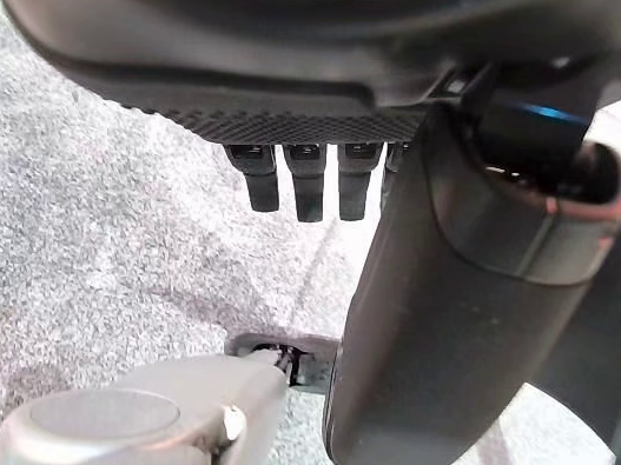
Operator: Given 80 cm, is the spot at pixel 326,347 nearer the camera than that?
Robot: yes
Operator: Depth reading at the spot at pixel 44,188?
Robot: approximately 50.0 cm
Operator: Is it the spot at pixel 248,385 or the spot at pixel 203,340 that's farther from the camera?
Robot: the spot at pixel 203,340
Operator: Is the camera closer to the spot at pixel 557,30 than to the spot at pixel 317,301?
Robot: yes
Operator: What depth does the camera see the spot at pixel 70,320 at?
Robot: approximately 46.2 cm
